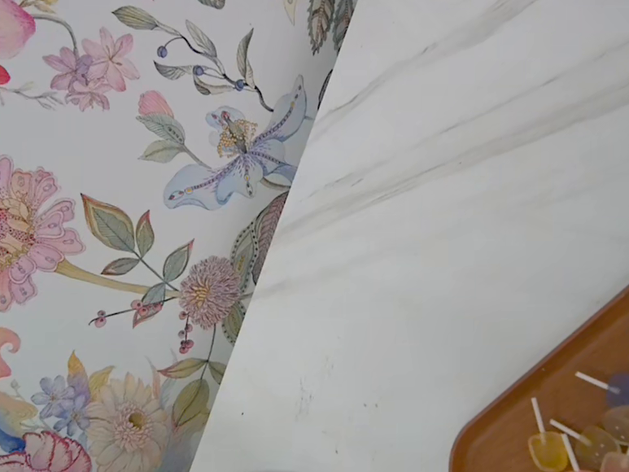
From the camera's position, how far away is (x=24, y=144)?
1.896 feet

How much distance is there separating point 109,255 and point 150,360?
14.1 centimetres

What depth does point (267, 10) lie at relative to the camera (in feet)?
2.372

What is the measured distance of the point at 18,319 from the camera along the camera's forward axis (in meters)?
0.594

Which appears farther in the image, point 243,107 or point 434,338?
point 243,107

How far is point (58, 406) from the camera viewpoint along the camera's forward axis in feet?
2.073

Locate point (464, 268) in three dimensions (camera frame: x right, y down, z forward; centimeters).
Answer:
(11.8, 2.6, 44.8)

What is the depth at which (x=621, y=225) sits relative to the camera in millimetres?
364

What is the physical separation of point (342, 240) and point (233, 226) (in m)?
0.209

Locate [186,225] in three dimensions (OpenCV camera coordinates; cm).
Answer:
(-16.9, -1.1, 69.8)

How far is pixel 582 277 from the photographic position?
0.372 meters

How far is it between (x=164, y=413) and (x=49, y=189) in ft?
1.016

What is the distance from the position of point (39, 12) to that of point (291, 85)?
1.051 feet

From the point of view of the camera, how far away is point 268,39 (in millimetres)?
728

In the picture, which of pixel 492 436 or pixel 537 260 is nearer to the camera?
pixel 492 436

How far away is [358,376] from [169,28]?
17.26 inches

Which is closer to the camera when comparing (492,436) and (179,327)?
(492,436)

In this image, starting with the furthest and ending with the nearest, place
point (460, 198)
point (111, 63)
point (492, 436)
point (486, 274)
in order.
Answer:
point (111, 63) → point (460, 198) → point (486, 274) → point (492, 436)

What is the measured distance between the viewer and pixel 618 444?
317 millimetres

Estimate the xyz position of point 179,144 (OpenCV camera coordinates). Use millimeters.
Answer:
(-172, -106, 678)

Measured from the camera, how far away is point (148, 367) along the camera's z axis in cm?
69.1

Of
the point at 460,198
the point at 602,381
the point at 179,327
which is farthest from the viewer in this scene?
the point at 179,327

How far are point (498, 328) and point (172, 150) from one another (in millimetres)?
441
